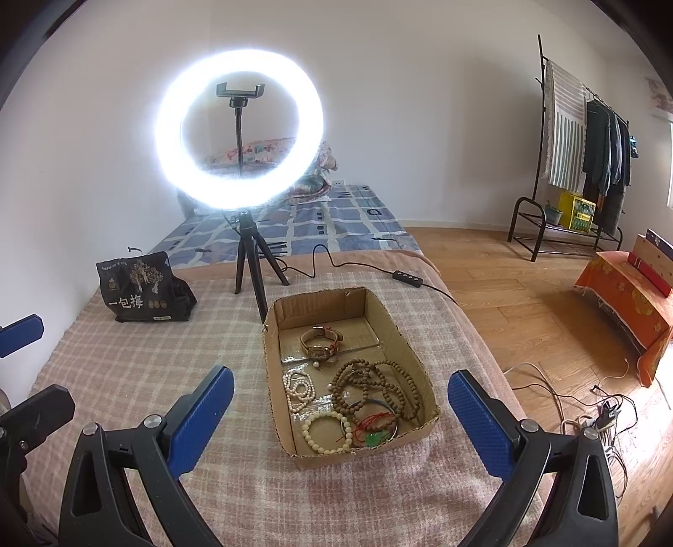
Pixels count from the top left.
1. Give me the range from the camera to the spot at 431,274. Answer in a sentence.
The camera is separated from the spot at 431,274 by 24.2 in.
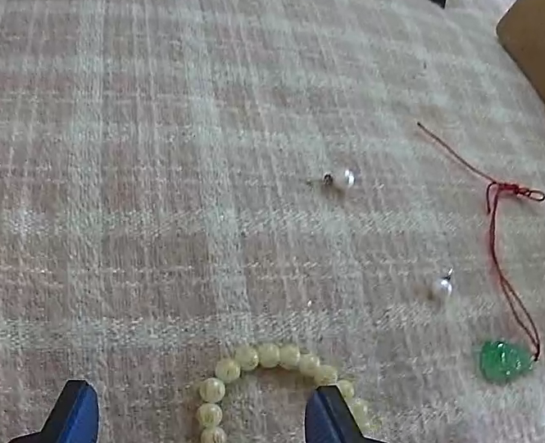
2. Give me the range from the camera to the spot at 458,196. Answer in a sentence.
The camera is separated from the spot at 458,196 by 9.1 in.
